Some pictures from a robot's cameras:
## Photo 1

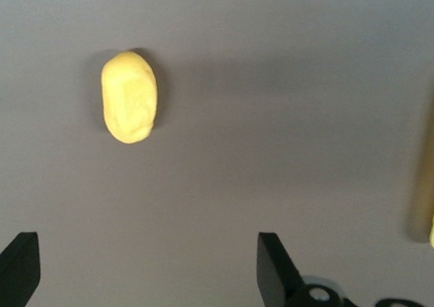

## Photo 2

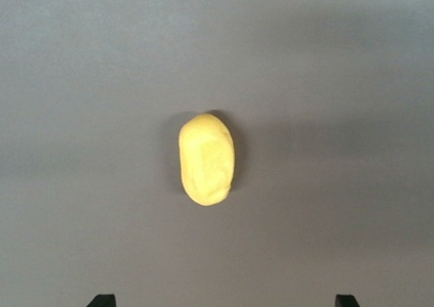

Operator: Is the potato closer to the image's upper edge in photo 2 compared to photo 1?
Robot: no
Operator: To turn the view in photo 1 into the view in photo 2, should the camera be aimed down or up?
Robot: up
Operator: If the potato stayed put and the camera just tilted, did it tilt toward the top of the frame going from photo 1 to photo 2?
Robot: yes
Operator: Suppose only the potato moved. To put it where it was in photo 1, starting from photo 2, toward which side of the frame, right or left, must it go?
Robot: left
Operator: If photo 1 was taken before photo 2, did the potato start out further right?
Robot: no
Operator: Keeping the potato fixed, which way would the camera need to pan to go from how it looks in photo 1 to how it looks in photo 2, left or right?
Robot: left
